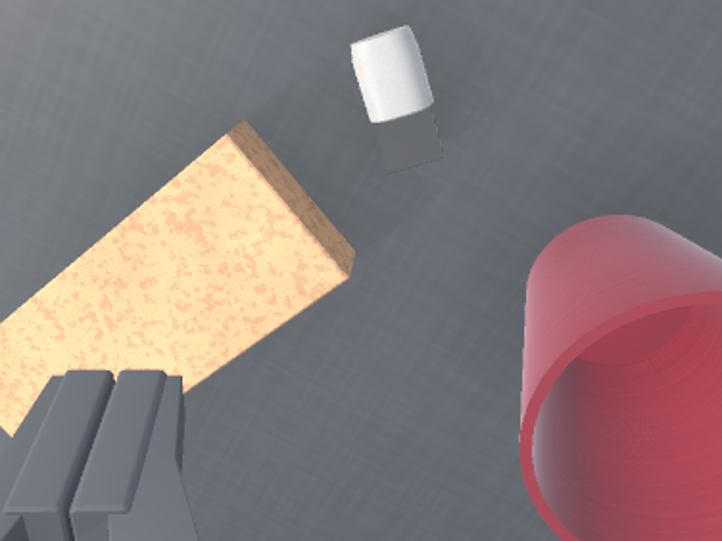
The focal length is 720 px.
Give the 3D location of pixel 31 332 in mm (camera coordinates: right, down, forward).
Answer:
(-118, 22, 252)

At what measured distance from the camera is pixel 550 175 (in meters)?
0.24

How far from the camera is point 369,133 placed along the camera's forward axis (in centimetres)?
23.8

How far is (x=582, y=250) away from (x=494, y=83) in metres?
0.06

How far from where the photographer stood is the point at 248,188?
22.3 centimetres

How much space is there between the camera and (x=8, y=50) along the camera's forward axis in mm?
237

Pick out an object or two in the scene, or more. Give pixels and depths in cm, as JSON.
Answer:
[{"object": "cup", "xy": [690, 409], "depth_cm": 23.0}, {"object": "plug", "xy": [398, 98], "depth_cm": 21.6}, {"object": "box", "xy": [169, 282], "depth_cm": 23.9}]

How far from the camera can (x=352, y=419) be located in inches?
11.16

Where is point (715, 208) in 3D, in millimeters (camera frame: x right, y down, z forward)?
(115, -21, 238)

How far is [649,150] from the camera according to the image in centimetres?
23.2

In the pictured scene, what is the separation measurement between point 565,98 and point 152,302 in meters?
0.15

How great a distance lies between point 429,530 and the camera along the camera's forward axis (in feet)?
0.99

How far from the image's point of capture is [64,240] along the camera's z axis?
0.866 ft

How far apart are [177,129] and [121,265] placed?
0.05 metres
